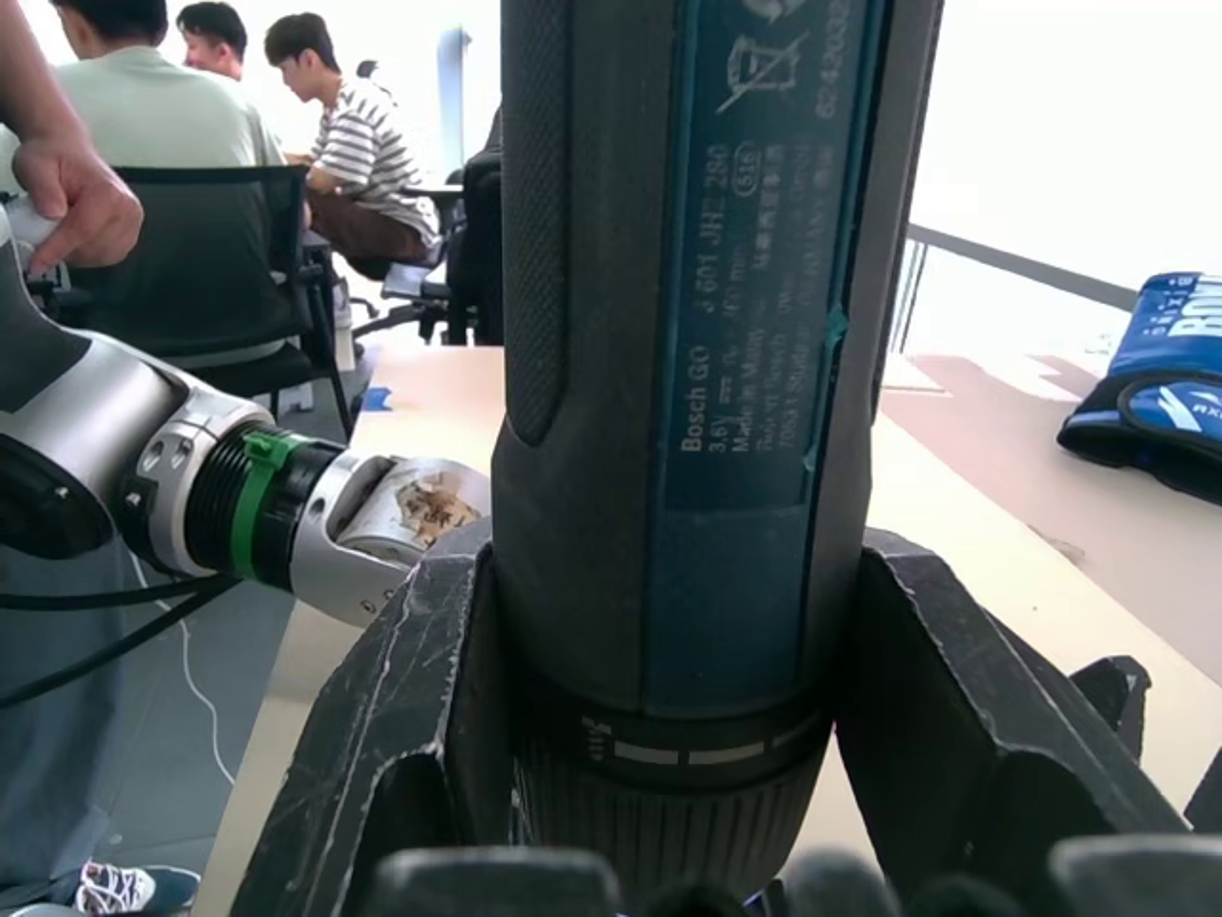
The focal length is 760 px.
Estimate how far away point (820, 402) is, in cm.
6.2
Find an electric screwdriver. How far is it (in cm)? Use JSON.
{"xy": [711, 153], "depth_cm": 5.6}
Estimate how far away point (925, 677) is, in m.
0.065
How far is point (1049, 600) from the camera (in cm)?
35.7
